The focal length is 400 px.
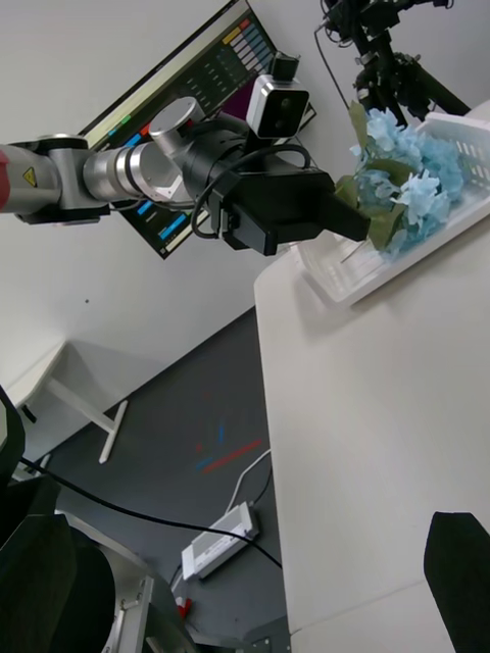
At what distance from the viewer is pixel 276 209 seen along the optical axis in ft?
1.19

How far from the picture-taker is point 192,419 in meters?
2.35

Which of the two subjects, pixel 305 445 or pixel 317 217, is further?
pixel 305 445

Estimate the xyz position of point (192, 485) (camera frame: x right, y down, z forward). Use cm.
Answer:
(-23.0, 76.4, 194.2)

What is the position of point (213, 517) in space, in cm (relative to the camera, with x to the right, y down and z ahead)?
(-11.0, 80.7, 169.6)

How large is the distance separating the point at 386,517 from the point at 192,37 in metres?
2.06

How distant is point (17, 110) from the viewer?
205.7 cm

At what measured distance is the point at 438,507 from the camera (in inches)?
15.69

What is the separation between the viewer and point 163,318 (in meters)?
2.80

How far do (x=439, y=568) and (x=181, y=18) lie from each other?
240.7cm

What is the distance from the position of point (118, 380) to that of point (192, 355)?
616 mm

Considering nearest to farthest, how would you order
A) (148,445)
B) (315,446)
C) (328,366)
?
(315,446) → (328,366) → (148,445)

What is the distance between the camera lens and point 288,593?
44.5cm

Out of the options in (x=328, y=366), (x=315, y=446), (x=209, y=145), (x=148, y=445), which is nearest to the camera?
(x=209, y=145)

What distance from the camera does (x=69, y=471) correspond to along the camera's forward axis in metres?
3.07

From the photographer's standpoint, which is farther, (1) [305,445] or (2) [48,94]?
(2) [48,94]

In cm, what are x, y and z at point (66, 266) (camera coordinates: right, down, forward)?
(-110.0, -38.9, 254.4)

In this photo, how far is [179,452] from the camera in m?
2.22

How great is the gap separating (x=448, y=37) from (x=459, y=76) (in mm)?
200

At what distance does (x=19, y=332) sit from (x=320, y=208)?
2.89 metres

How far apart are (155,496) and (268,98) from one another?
211.1 centimetres

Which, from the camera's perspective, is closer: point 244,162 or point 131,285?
point 244,162

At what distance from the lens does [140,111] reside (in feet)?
5.83
